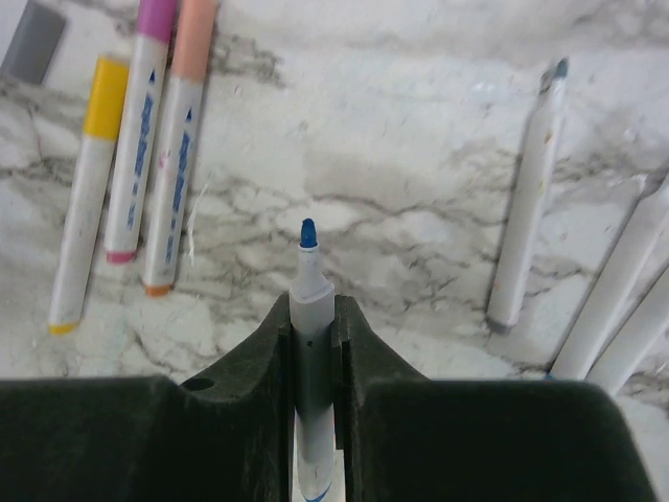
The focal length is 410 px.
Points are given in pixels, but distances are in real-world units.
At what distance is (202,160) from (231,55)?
4.3 cm

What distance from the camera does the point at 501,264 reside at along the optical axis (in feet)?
0.579

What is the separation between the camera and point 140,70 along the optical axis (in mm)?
156

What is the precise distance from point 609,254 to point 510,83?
0.086m

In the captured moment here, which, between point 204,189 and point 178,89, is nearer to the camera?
point 178,89

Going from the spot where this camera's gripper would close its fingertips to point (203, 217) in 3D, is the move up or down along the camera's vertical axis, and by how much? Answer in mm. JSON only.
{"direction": "up", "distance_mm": 34}

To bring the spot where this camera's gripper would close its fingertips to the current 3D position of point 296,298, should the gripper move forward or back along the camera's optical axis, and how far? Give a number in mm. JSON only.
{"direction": "back", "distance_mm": 38}

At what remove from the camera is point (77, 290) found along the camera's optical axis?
18.5 cm

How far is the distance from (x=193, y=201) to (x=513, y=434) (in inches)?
6.64

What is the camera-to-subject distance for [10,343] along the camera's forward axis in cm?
19.9

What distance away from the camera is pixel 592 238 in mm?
175

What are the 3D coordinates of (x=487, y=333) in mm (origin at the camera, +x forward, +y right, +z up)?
(188, 69, -37)

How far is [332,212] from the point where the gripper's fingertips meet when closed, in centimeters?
4.5

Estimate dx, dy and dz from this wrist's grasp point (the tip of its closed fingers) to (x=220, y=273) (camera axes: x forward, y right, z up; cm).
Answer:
(3.6, -4.6, 0.9)

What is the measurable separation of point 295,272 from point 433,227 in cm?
6.3

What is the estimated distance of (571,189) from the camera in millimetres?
171

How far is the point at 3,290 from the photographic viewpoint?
19.2 centimetres

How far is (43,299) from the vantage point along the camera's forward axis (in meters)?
0.192

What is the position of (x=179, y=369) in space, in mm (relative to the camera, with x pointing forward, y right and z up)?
(199, -76, -57)

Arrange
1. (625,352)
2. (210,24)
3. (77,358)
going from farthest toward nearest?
(77,358) → (625,352) → (210,24)

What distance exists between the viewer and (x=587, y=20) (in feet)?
0.507

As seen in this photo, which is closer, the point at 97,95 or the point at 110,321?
the point at 97,95

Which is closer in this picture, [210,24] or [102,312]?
[210,24]

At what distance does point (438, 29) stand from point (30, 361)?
240mm

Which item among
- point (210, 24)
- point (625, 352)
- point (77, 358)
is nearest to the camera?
point (210, 24)

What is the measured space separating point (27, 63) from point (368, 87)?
134 millimetres

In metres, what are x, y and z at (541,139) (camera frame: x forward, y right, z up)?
(0.158, 0.079, 0.044)
